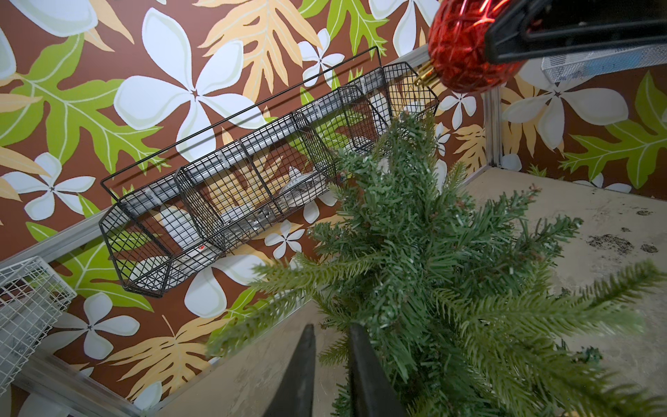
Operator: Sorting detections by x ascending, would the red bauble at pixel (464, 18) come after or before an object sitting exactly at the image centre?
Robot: after
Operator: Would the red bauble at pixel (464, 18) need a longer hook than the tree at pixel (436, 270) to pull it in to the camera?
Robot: no
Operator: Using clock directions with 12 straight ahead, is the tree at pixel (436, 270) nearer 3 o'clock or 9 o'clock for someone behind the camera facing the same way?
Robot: 3 o'clock
